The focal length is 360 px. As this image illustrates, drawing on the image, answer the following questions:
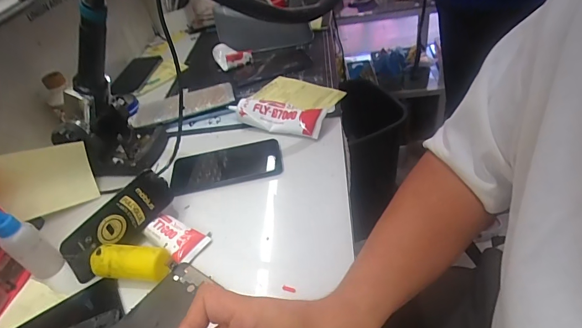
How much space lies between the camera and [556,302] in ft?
0.892

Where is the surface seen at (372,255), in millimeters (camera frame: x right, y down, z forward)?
(73, 82, 322)

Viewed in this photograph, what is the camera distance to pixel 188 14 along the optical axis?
3.361ft

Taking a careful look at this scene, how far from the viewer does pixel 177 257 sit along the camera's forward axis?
0.408 meters

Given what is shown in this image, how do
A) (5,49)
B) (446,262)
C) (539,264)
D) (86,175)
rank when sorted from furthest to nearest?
(5,49) → (86,175) → (446,262) → (539,264)

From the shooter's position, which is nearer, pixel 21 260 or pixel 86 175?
pixel 21 260

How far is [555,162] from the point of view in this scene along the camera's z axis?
0.251 metres

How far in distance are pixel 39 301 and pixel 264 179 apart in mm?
293

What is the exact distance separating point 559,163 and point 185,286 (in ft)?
1.148

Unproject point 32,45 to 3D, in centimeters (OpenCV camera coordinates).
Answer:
(-46.5, -21.2, 64.7)

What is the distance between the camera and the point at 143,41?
1.010m

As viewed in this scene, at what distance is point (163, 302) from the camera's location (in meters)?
0.370

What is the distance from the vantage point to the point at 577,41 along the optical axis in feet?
0.765

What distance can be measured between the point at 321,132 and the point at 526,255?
317 mm

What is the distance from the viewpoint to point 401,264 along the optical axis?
0.308 m

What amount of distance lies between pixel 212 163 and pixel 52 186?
0.733 feet

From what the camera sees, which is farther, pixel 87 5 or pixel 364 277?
pixel 87 5

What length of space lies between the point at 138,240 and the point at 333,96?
37.6cm

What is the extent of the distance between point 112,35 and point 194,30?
10.04 inches

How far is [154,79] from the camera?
0.842 meters

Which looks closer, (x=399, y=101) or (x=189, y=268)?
(x=189, y=268)

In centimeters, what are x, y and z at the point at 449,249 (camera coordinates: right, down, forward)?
(15.5, 8.3, 35.1)

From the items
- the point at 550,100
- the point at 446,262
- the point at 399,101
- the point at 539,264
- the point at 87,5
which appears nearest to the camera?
the point at 550,100
